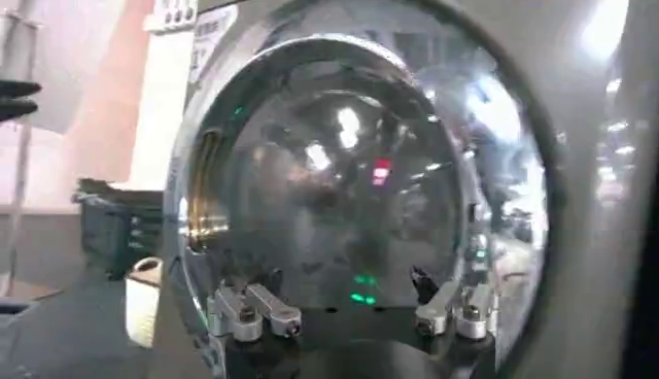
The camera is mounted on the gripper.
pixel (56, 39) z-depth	1.319 meters
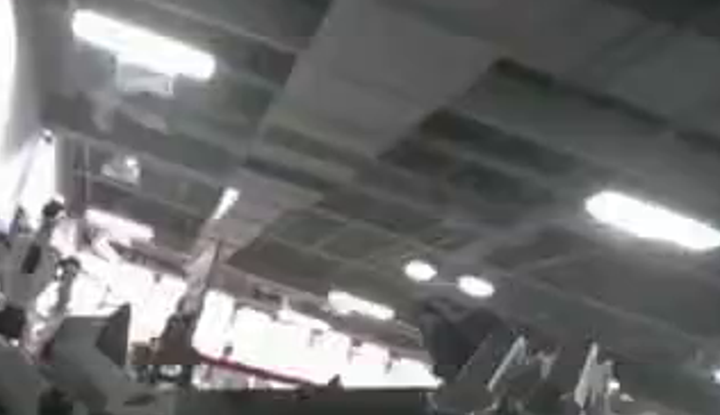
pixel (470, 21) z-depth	4.378 meters
